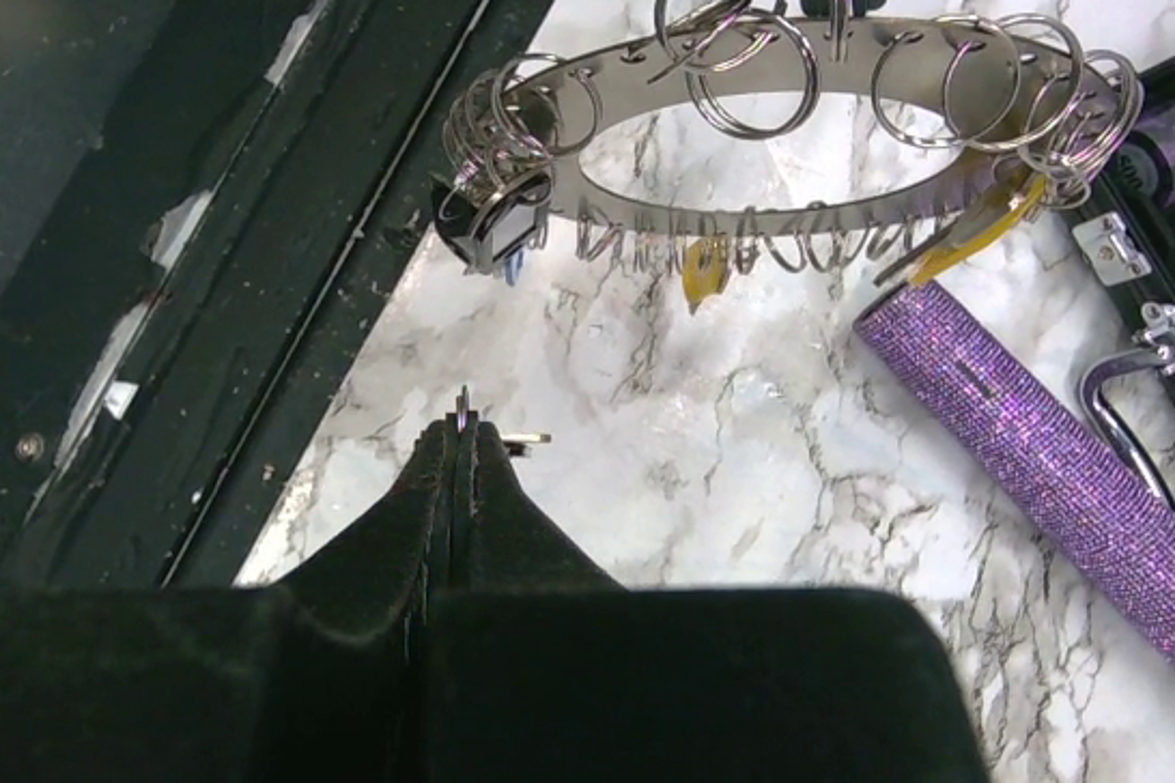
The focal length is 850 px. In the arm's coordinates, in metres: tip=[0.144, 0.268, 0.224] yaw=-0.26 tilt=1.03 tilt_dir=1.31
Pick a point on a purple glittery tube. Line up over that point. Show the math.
Purple glittery tube: pixel (1049, 463)
Where the gripper would land: (480, 455)
Gap right in the picture ≈ 0.218 m
Gap up in the picture ≈ -0.006 m
Picture right, in the arm's axes = (cos(yaw), sin(yaw)) = (cos(-0.26), sin(-0.26)) = (0.966, -0.257)
Picture up, in the arm's axes = (-sin(yaw), cos(yaw)) = (0.257, 0.966)
Move = gap right * picture right + gap up * picture up = 0.218 * (0.966, -0.257) + (-0.006) * (0.257, 0.966) = (0.209, -0.062) m
Goal = tip + move = (0.144, 0.268) + (0.209, -0.062) = (0.353, 0.206) m
Distance to move = sqrt(0.209^2 + (-0.062)^2) = 0.218 m
Already lined up (within 0.02 m)? 0.218 >= 0.02, so no
